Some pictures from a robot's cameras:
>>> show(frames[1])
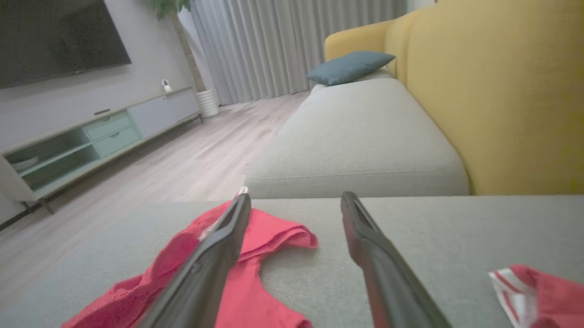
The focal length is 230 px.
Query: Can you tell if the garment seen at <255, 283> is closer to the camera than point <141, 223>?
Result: Yes
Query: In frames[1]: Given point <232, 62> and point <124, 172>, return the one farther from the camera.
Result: The farther one is point <232, 62>.
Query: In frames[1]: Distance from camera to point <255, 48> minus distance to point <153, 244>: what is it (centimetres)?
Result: 305 centimetres, approximately.
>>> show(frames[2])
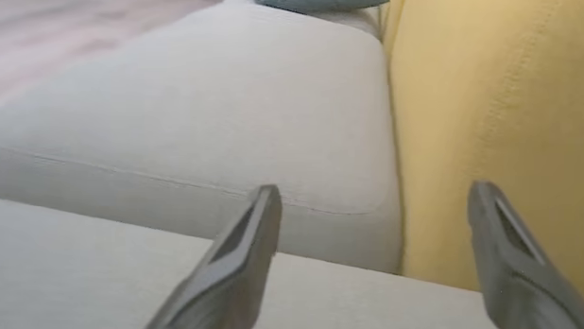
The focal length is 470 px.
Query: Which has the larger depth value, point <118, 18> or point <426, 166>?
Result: It would be point <118, 18>.
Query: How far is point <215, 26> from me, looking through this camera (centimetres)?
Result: It's 111 centimetres away.
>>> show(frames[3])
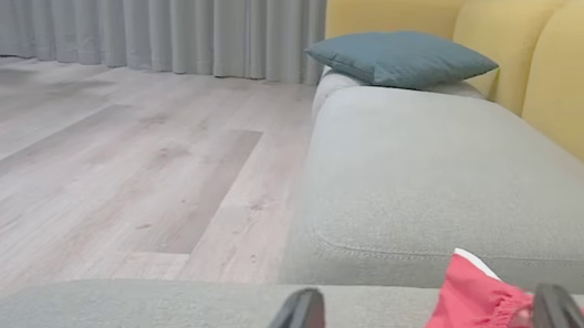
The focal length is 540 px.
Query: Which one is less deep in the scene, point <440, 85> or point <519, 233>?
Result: Point <519, 233>.
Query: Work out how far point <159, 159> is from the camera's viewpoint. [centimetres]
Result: The camera is 203 centimetres from point <159, 159>.
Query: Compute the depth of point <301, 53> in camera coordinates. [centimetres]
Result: Close to 377 centimetres.
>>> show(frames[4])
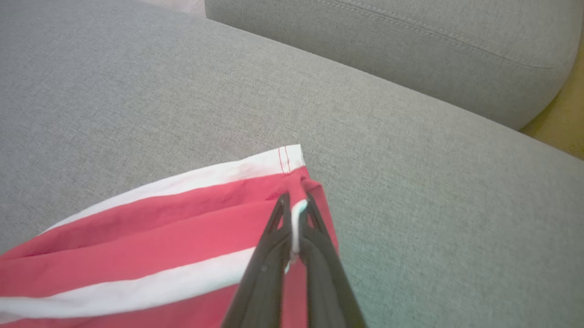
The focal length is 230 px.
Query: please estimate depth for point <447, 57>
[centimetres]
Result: About 28 centimetres.
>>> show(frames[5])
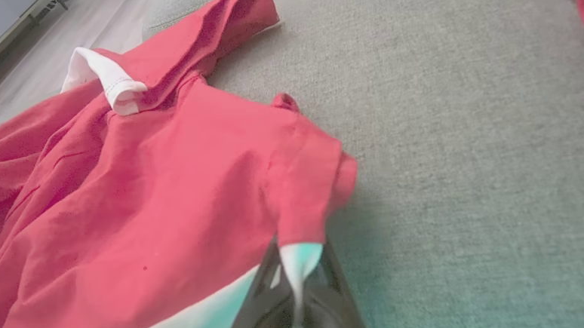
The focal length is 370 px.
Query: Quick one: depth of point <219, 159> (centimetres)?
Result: The depth is 15 centimetres.
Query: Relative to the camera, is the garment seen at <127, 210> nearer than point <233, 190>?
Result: No
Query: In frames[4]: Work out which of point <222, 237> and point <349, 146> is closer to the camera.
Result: It's point <222, 237>.
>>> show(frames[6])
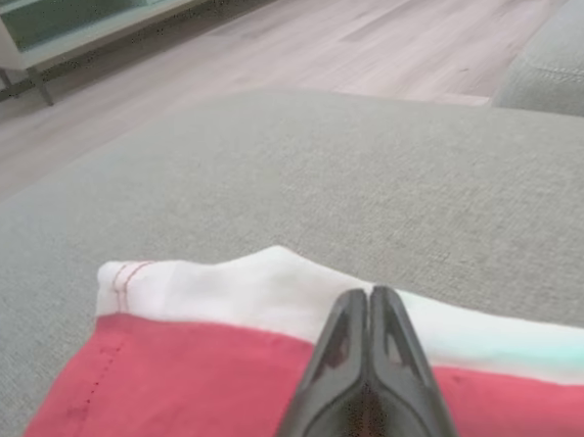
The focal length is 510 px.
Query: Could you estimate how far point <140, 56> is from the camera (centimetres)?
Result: That's 223 centimetres.
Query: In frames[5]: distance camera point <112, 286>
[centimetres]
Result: Maybe 14 centimetres.
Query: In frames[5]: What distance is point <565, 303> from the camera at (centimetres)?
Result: I'd estimate 10 centimetres.
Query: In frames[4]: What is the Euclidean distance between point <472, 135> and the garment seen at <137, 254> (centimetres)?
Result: About 27 centimetres apart.
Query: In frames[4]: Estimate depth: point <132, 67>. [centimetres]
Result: It's about 22 centimetres away.
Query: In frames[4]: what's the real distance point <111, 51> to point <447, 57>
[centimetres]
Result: I get 39 centimetres.
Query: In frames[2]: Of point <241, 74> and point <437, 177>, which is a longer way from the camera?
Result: I think point <241, 74>.
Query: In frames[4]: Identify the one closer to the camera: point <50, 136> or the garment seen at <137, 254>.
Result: The garment seen at <137, 254> is the nearer one.
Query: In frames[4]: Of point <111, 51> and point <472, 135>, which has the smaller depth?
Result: Going with point <472, 135>.
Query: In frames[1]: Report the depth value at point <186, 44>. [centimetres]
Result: The depth is 302 centimetres.
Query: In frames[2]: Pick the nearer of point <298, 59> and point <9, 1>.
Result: Point <298, 59> sits closer.
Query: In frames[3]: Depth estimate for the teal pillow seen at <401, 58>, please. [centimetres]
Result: I'd estimate 170 centimetres.
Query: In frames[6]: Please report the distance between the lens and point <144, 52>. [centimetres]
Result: Close to 227 centimetres.
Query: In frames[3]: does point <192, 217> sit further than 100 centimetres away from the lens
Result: Yes
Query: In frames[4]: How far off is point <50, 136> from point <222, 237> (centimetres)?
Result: roughly 21 centimetres
